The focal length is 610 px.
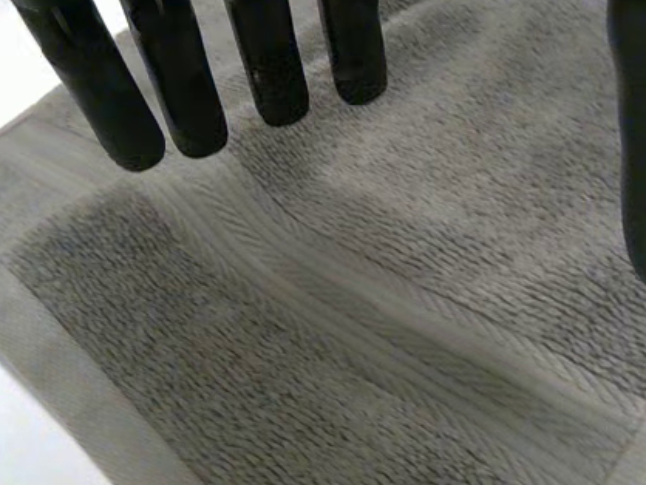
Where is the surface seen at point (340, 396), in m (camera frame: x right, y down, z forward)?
(0.005, 0.044, 0.176)

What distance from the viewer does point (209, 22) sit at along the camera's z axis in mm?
363

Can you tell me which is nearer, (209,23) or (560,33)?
(560,33)

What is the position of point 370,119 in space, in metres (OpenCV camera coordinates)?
(0.020, -0.051, 0.252)

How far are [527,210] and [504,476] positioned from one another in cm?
8.9

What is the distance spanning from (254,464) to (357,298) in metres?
0.059

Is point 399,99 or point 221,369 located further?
point 399,99

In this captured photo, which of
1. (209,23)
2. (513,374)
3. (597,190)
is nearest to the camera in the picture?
(513,374)

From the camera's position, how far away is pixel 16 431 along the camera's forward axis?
20.2cm

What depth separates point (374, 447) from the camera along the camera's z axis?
164 millimetres

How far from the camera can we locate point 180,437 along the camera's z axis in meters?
0.183

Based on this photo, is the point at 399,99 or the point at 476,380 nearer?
the point at 476,380

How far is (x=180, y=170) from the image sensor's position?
261 millimetres

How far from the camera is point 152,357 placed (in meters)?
0.204

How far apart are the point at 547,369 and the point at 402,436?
0.144ft

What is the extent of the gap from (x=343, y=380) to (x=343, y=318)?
22 mm

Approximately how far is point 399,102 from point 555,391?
140 mm

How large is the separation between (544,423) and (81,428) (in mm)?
140

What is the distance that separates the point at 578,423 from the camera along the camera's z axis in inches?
6.07

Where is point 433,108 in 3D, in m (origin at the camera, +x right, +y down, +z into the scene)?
(0.045, -0.055, 0.247)

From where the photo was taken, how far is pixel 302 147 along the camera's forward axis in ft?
0.824

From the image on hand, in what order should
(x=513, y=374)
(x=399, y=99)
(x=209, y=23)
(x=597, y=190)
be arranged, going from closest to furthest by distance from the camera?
(x=513, y=374) < (x=597, y=190) < (x=399, y=99) < (x=209, y=23)

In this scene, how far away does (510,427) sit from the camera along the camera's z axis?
0.158 m
